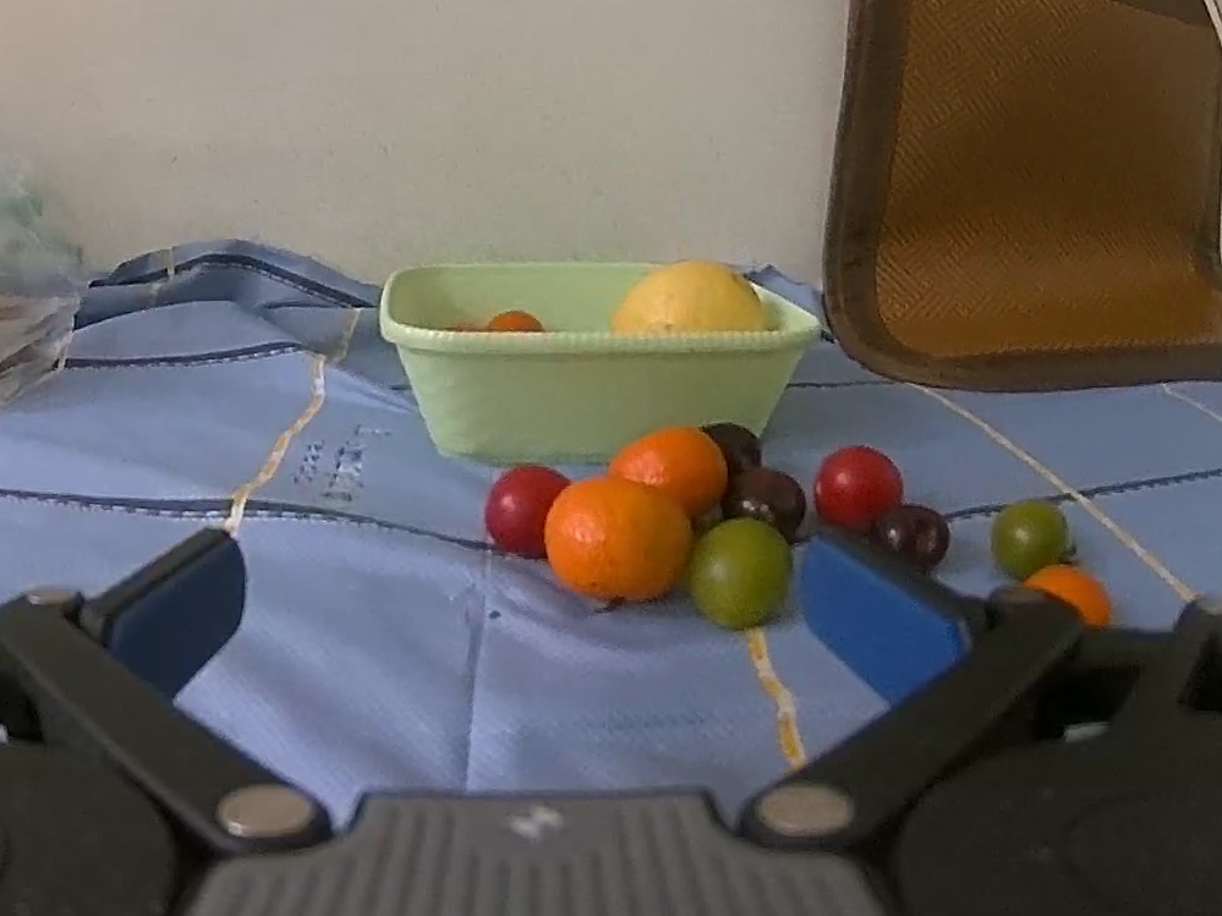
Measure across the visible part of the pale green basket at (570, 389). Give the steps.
Actual size ~ 14.9 cm
Opposite edges: (403, 364), (799, 358)
Size in the image = sqrt((799 - 403)**2 + (364 - 358)**2) = 396 px
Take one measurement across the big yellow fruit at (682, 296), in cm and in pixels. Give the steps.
Actual size ~ 5.6 cm
Opposite edges: (623, 299), (758, 294)
Size in the image = sqrt((758 - 623)**2 + (299 - 294)**2) = 135 px
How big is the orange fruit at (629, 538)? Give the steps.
Actual size ~ 4.0 cm
Opposite edges: (544, 538), (691, 538)
Size in the image = 691 - 544 = 147 px
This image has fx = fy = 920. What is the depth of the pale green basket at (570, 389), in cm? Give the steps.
Distance = focal length * actual size / size in the image = 920 * 14.9 / 396 = 34.6 cm
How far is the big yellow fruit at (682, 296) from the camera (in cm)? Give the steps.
Distance = focal length * actual size / size in the image = 920 * 5.6 / 135 = 38.2 cm
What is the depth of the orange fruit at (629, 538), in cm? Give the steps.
Distance = focal length * actual size / size in the image = 920 * 4.0 / 147 = 25.0 cm
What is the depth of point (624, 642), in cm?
23.0
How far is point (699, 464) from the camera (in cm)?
27.8
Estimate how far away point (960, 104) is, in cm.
51.6
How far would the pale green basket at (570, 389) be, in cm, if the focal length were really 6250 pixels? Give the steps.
Distance = focal length * actual size / size in the image = 6250 * 14.9 / 396 = 235.2 cm
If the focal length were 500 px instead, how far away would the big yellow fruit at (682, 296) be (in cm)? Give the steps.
Distance = focal length * actual size / size in the image = 500 * 5.6 / 135 = 20.7 cm
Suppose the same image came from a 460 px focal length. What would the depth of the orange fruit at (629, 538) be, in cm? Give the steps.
Distance = focal length * actual size / size in the image = 460 * 4.0 / 147 = 12.5 cm
